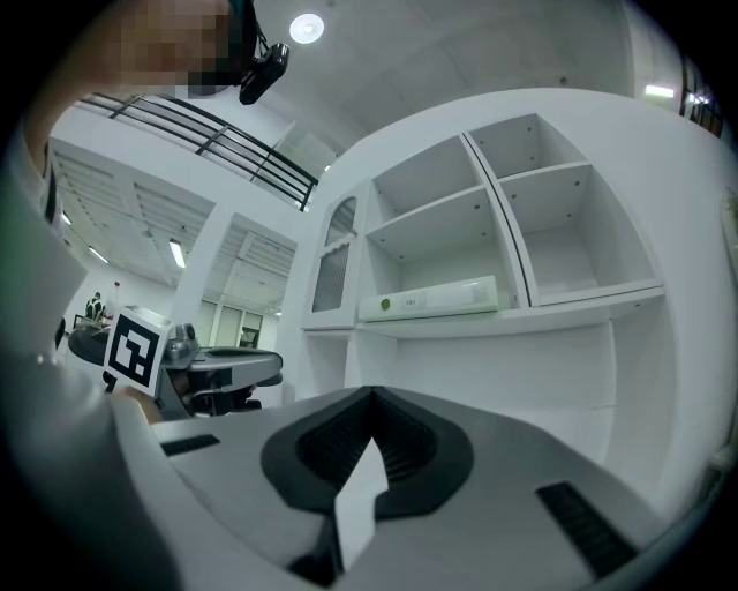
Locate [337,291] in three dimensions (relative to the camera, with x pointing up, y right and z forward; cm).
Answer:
(1.6, -11.0, 57.0)

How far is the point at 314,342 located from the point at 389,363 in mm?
302

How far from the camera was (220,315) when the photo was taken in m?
4.885

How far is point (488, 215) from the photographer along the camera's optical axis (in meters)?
0.419

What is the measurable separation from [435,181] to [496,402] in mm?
833

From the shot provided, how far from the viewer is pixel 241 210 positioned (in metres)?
1.445

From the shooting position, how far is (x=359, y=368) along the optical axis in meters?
0.462

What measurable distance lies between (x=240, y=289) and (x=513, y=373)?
15.977 ft

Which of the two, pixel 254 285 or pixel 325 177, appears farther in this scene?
pixel 254 285

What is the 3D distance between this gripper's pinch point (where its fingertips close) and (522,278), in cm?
32.7

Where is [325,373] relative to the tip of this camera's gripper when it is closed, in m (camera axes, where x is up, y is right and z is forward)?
(-0.266, -0.178, 0.567)

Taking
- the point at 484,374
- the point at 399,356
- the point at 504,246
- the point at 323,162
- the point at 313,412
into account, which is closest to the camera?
the point at 313,412

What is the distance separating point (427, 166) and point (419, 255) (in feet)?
1.206

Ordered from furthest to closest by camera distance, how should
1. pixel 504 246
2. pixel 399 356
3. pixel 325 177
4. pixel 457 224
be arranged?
pixel 325 177 > pixel 399 356 > pixel 457 224 > pixel 504 246

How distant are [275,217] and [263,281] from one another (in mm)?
2049

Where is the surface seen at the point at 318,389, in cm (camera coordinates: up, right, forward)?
(-37.7, -20.9, 64.0)

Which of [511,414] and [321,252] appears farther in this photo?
[321,252]

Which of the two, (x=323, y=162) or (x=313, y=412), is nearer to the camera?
(x=313, y=412)

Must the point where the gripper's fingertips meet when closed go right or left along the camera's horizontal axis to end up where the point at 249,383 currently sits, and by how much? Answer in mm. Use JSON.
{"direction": "left", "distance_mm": 112}

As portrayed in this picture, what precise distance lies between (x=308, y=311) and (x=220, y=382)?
54.5cm

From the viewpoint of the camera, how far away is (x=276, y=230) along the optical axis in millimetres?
1721

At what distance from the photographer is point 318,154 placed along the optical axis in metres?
3.184

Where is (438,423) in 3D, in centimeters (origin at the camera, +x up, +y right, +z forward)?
(-5.4, 2.9, 6.2)

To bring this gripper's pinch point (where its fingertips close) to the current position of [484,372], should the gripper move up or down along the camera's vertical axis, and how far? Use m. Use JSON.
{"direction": "down", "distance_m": 0.168}

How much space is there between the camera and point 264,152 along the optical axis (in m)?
1.847

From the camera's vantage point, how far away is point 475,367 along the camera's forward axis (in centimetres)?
45.1

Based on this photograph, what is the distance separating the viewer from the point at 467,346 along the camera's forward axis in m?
0.484
